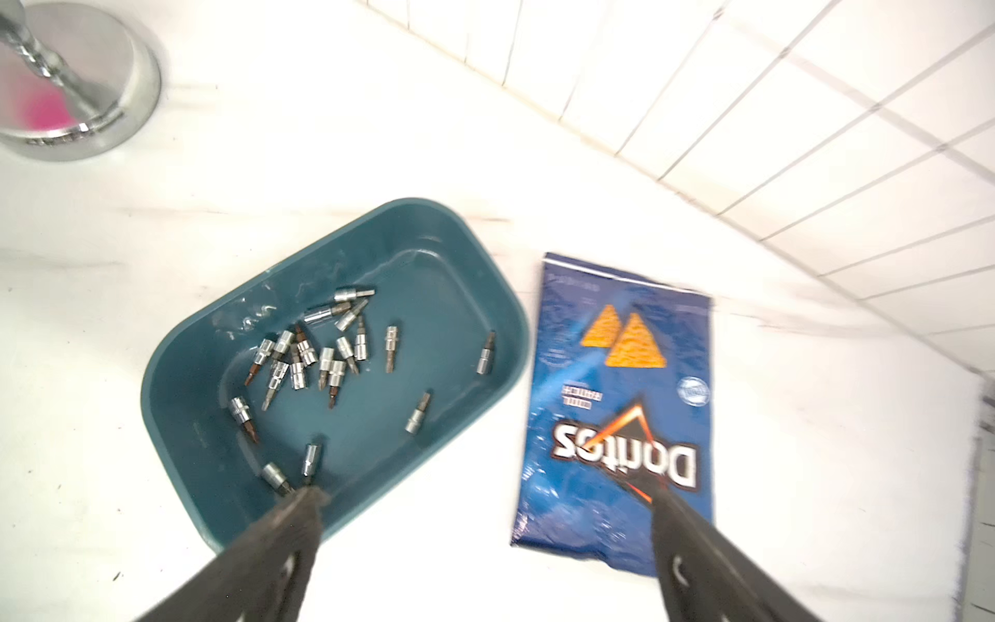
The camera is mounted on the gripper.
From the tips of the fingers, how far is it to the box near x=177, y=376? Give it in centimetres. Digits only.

25.2

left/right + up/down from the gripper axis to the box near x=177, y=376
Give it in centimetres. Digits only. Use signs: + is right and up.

-21.1, -5.4

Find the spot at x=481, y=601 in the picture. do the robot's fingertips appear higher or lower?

higher

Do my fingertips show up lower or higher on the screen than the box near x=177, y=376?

lower

